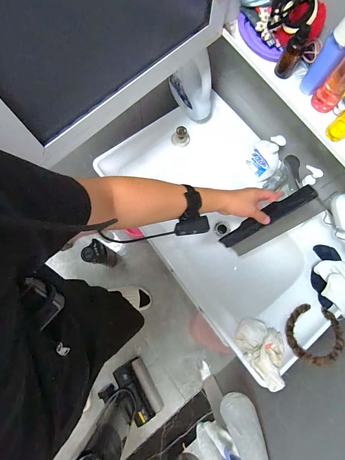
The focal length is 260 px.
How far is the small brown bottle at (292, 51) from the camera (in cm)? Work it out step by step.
Edge pixels: (308, 26), (278, 77)
Physical size ≈ 11.4 cm
Size in pixels = √((308 - 278)² + (77 - 26)²) = 59 px
Depth = focal length × physical size / size in pixels = 260 × 11.4 / 59 = 50.2 cm
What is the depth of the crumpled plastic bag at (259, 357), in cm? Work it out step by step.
Edge pixels: (239, 324), (284, 386)
Physical size ≈ 20.5 cm
Size in pixels = √((284 - 239)² + (386 - 324)²) = 77 px
Depth = focal length × physical size / size in pixels = 260 × 20.5 / 77 = 69.2 cm
